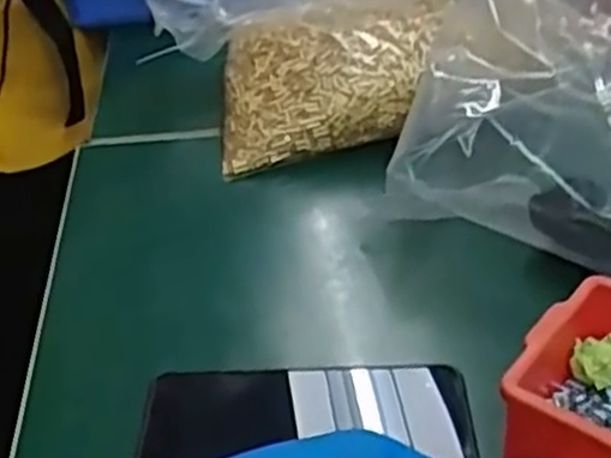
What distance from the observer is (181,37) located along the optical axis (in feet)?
2.42

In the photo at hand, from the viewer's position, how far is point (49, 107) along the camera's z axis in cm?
87.3

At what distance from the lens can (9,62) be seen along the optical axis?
2.777ft

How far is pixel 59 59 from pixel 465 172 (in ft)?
1.51

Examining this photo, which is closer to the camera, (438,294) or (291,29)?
(438,294)

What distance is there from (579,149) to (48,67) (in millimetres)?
531

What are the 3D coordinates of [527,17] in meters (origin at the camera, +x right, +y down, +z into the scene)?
(0.170, -0.162, 0.661)

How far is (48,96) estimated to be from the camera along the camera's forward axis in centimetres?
86.9

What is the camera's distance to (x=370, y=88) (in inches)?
24.93

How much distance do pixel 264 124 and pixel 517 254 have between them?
0.20m

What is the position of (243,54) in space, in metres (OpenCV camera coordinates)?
(-0.049, -0.136, 0.674)

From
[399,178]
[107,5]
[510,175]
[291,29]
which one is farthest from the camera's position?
[107,5]

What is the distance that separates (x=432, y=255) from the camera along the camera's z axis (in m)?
0.56

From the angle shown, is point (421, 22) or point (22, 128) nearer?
point (421, 22)

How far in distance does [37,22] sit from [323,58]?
347 mm

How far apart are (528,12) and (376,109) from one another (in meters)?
0.15

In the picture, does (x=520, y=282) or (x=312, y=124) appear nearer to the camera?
(x=520, y=282)

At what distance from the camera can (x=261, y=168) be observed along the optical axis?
2.077ft

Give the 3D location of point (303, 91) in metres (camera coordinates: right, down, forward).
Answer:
(-0.002, -0.101, 0.637)

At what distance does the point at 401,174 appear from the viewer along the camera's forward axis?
1.765 feet

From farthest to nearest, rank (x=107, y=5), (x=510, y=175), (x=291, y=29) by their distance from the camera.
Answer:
(x=107, y=5), (x=291, y=29), (x=510, y=175)

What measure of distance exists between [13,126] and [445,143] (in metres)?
0.47

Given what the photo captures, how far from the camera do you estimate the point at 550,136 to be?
59.1 centimetres
